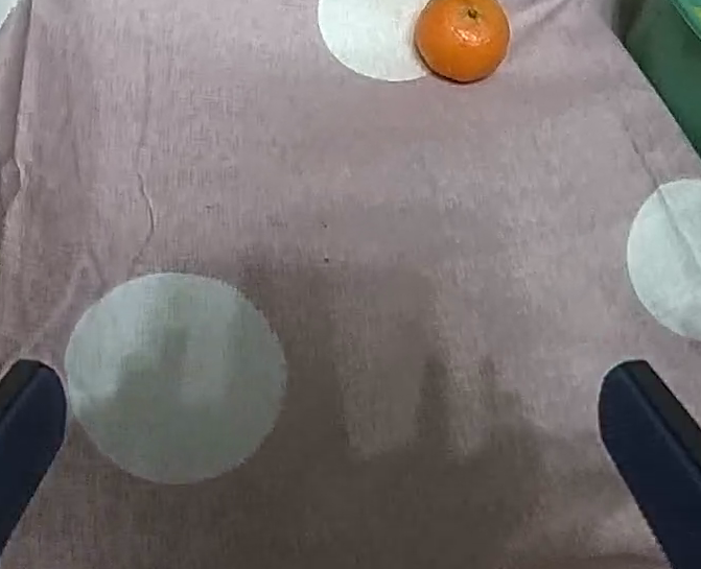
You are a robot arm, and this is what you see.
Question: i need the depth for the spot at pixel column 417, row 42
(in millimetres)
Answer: 277

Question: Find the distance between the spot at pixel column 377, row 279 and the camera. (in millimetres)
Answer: 224

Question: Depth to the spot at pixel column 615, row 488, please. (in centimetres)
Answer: 18.9

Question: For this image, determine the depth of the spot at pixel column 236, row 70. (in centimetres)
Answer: 25.7

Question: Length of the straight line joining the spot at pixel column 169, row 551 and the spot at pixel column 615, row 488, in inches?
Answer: 5.4

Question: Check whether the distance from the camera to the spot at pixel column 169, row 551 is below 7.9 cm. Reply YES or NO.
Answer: NO.

